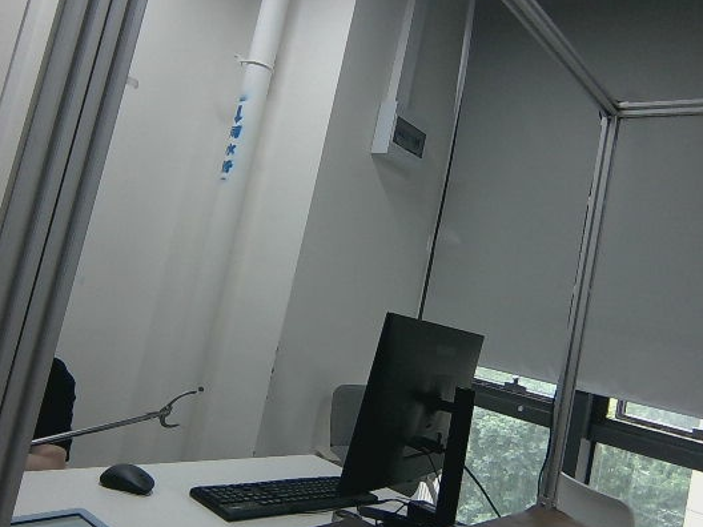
d(point column 61, row 453, point column 626, row 105) (m): 1.74
straight-line distance point column 286, row 485 to point column 231, row 156 (m): 1.82
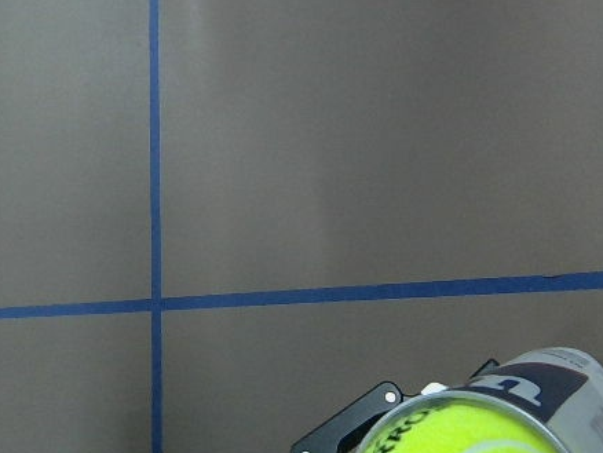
d(point column 386, row 186, point column 485, row 22) (m): 0.13
straight-line distance point column 110, row 384 to point column 463, row 192 (m): 0.33
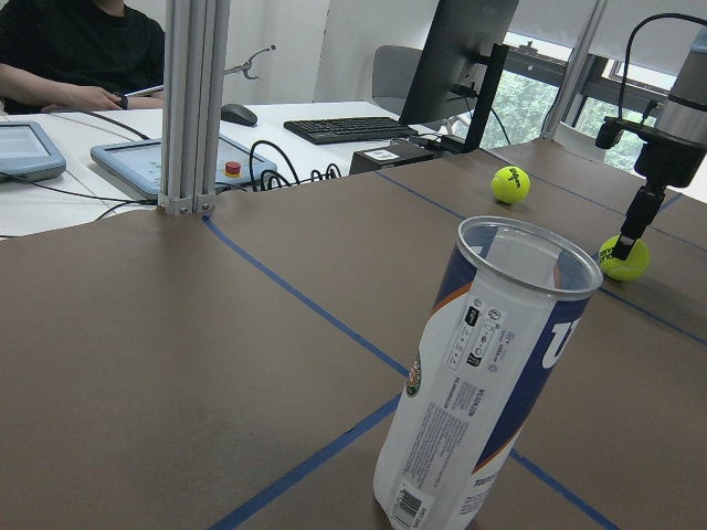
d(point column 356, row 451, point column 340, row 193) (m): 0.51
straight-line distance point column 120, row 271 to point column 531, row 318 (m): 0.44
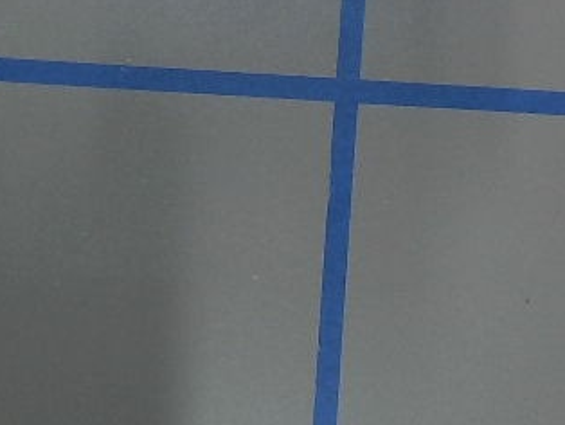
d(point column 238, row 191, point column 429, row 290) (m): 0.09
straight-line distance point column 355, row 105 to point column 479, row 242 (m): 0.08
